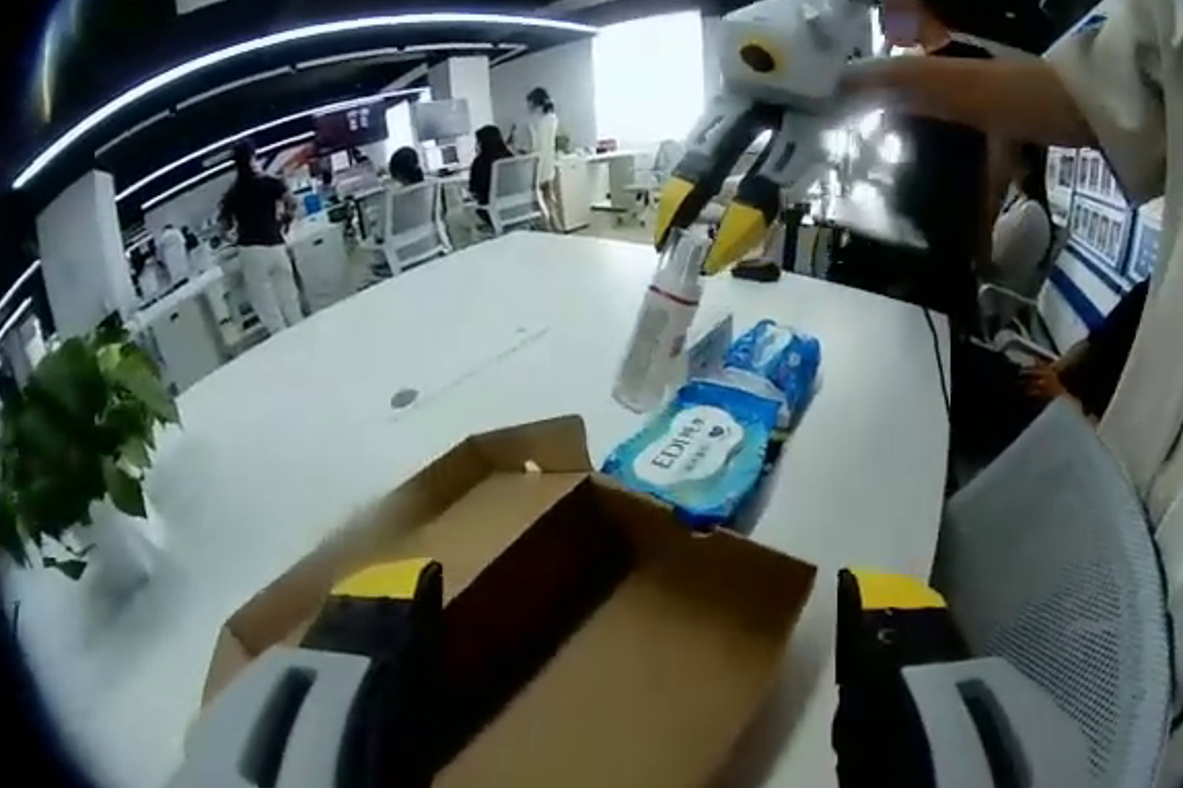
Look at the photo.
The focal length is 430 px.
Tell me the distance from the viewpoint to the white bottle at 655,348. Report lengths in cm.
Estimated at 27.0 centimeters.

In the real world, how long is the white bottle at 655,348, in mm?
119 millimeters, roughly.

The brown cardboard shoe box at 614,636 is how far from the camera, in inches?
Estimated at 10.0 inches.

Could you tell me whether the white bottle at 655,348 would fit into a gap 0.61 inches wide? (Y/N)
N

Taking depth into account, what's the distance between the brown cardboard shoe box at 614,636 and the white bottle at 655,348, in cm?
My estimate is 19.7 centimeters.

